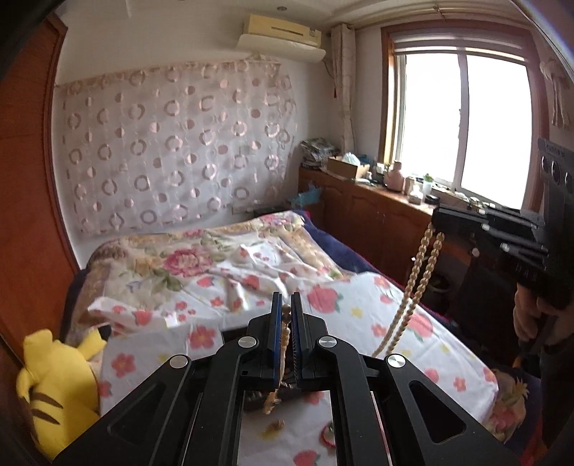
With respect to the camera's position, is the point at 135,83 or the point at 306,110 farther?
the point at 306,110

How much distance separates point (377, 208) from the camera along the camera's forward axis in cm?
154.8

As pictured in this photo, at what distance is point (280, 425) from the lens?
9.10 inches

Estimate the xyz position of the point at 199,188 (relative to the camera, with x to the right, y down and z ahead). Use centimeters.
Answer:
(-80.8, -50.9, 188.5)

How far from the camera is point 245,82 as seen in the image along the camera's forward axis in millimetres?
1601

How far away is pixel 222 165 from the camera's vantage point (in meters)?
1.894

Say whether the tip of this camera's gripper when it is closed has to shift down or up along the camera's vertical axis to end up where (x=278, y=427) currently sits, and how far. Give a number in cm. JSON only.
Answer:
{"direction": "down", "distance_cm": 22.2}

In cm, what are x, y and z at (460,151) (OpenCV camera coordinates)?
(133.9, -71.5, 119.2)

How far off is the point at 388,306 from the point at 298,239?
2.804 feet

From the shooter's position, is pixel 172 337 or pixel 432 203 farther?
pixel 432 203

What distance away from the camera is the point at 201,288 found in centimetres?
87.1

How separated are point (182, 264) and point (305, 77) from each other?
2136 mm

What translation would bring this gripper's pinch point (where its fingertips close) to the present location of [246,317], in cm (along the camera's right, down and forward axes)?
(-8.0, 11.1, 28.7)

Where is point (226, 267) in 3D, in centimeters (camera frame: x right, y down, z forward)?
(-28.2, 11.0, 99.7)

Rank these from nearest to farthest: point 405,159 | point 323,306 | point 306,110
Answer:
1. point 323,306
2. point 405,159
3. point 306,110

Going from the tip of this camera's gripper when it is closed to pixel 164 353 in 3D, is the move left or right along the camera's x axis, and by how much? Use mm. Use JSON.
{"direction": "left", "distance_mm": 219}

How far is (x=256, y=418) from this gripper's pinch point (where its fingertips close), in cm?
24.5

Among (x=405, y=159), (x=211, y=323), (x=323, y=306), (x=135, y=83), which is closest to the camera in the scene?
(x=211, y=323)

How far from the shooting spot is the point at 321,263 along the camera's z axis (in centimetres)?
108.3

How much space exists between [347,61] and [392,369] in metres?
2.445

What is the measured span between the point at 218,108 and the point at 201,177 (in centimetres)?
65.4

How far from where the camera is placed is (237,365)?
66 mm

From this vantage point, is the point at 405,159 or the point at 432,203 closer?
the point at 432,203

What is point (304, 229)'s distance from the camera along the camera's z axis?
4.540 feet

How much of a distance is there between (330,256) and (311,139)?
1585 millimetres

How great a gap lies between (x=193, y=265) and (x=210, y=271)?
0.114 meters

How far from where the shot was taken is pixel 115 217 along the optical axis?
1553 millimetres
